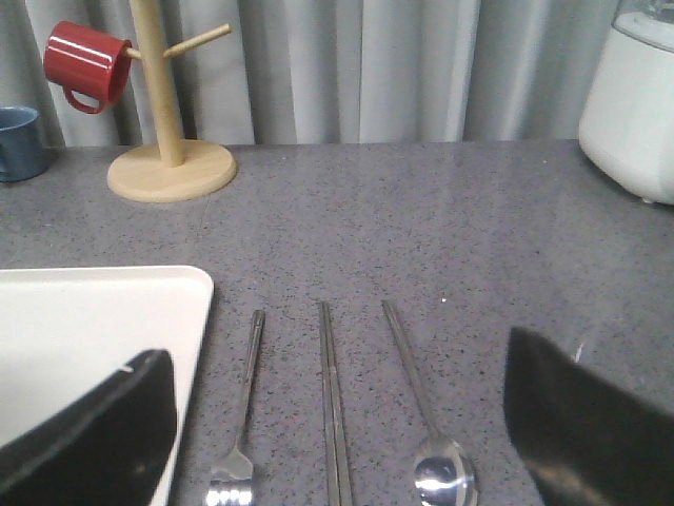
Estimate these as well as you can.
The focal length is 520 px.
Which direction, left or right, do you sweep the spoon seen at (445, 480) to get it farther from the gripper, as the camera sees it? Return JSON. -> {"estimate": "right"}
Which side edge, left or right, would the white plate seen at (74, 324) leave the frame through if it took the shortest horizontal path out? Return JSON. -> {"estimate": "left"}
Where would the white plate seen at (74, 324) land, bottom or top, once the image is given a quarter-turn counterclockwise? Return JSON. -> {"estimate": "bottom"}
A hand reaching in from which edge of the photo is less likely to knock the fork seen at (230, 489), left or right? Return JSON. -> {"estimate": "right"}
Which direction, right or left, in the camera's frame, would you tell someone to slide the gripper so it sits level with the spoon seen at (445, 480) side to side? Return JSON. -> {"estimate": "right"}
Relative to the fork seen at (230, 489), is a rightward gripper move in the camera view a move away from or toward it? Return JSON. -> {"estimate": "away from"}
